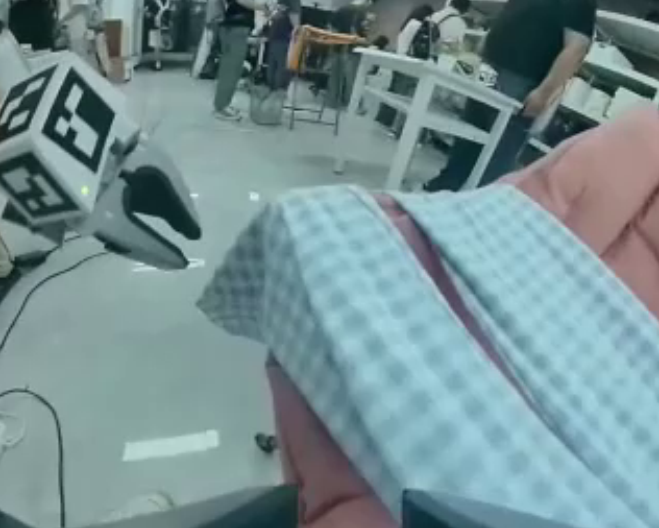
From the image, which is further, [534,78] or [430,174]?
[430,174]

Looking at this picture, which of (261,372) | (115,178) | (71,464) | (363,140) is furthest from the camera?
(363,140)

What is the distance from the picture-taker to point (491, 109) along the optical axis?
1.60 metres

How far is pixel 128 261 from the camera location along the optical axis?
107.4 centimetres

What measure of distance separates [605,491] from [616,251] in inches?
17.11

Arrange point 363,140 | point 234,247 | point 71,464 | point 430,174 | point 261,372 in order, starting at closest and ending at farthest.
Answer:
point 234,247
point 71,464
point 261,372
point 430,174
point 363,140

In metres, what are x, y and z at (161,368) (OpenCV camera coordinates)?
(-0.456, 0.262, 0.761)

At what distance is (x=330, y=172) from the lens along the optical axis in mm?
2192

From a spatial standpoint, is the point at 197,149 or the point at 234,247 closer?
the point at 234,247

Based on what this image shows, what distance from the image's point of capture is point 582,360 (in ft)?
0.69

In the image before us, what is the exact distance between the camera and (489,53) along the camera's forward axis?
1487 millimetres

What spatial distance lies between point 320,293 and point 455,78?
4.715 ft

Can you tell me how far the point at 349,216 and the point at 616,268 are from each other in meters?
0.46

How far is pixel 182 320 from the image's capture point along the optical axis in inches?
35.88

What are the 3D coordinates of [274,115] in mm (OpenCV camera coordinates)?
(-528, -1419, 2969)

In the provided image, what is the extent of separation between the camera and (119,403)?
0.65 m

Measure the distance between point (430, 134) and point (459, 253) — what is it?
12.777 feet

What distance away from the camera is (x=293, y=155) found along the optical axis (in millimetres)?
2341

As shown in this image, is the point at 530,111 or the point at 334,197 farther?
the point at 530,111

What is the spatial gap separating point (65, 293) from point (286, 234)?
1.06 metres

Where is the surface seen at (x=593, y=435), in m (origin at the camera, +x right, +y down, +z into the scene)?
(0.191, 0.115, 0.159)

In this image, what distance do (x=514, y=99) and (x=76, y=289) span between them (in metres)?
2.12

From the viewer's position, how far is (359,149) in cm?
283.6
